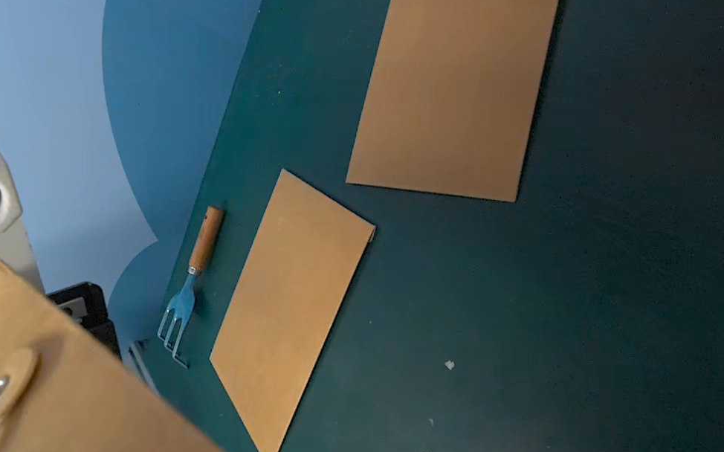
Q: How far does the surface at column 493, row 200 lie from the point of view of this shot? Round it.
A: about 37 cm
Q: Compute the depth of the surface at column 154, row 43 in camera coordinates. Round it.
A: about 68 cm
Q: please estimate depth for the surface at column 560, row 172
Round it.
A: about 34 cm
Q: How long would a straight line from the surface at column 560, row 172 to the surface at column 493, row 200 be? Round it.
A: about 5 cm
Q: Range to the surface at column 547, row 71? Round it.
A: about 37 cm
Q: Does the surface at column 308, row 430 fall at a range of less than 90 cm from the camera? (Y/N)
A: Y
Q: Is the surface at column 523, row 362 out past 70 cm from the camera? (Y/N)
A: N
